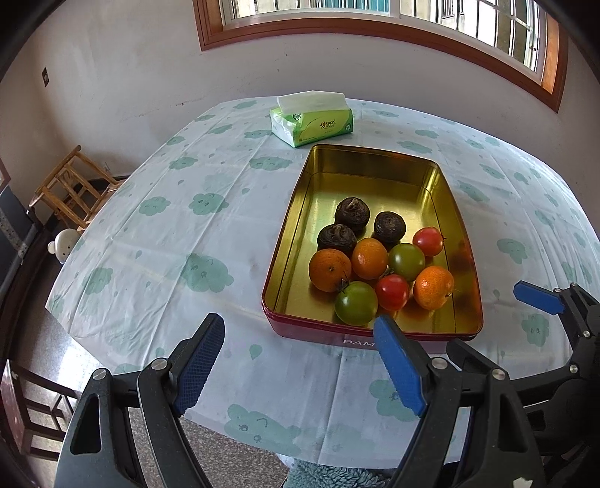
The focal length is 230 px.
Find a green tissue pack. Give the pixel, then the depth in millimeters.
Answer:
(311,120), 347 millimeters

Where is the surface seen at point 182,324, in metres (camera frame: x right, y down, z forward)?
(-0.115, 0.068, 0.200)

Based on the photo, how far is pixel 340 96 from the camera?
35.1 cm

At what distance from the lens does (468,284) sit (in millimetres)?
165

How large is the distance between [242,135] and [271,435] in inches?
19.54

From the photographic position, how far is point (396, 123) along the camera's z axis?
17.38 inches

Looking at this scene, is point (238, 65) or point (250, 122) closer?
point (250, 122)

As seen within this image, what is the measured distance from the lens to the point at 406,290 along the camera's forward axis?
0.590 ft

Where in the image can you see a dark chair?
(33,405)

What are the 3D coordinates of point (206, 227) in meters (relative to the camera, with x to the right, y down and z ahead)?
(-0.116, -0.035, 0.274)

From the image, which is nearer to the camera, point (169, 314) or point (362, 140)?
point (169, 314)

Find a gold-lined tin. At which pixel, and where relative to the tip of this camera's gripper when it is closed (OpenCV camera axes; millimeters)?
(375, 184), offset (108, -133, 170)

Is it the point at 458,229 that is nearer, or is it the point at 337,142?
the point at 458,229

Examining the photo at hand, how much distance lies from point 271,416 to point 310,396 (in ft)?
0.118

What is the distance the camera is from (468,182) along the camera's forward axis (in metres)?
0.307

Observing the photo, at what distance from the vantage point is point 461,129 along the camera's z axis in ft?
1.488

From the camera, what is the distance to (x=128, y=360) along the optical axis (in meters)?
0.174

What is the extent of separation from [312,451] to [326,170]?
32.8 cm

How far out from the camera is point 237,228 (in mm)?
269

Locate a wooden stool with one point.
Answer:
(71, 187)

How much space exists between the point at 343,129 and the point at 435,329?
1.217ft
